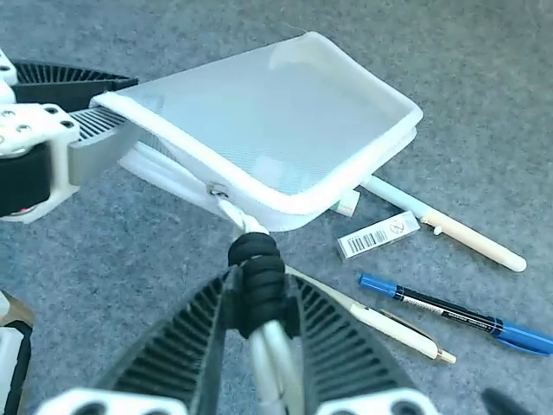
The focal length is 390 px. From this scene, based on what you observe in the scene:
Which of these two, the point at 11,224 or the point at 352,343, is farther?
the point at 11,224

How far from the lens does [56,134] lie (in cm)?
15.4

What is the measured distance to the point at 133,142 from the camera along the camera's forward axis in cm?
19.6

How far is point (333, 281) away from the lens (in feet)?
0.918

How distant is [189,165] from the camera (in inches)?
7.23

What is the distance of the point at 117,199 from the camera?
292 millimetres

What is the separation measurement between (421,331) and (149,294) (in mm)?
188

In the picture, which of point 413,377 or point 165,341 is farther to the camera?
point 413,377

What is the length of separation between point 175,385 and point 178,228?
0.214 metres

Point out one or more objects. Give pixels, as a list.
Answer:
- pouch [267, 113]

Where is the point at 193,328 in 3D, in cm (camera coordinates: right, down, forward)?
(-2.3, 3.0, 9.7)

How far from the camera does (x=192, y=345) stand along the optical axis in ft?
0.302

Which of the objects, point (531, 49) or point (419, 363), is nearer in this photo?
point (419, 363)

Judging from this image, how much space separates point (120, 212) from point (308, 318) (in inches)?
8.89

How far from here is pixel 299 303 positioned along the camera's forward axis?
0.111 meters

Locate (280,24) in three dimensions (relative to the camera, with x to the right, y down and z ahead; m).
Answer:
(-0.006, -0.169, 0.360)

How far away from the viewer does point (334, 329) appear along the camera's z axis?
9.9cm

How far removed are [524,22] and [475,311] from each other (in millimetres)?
294
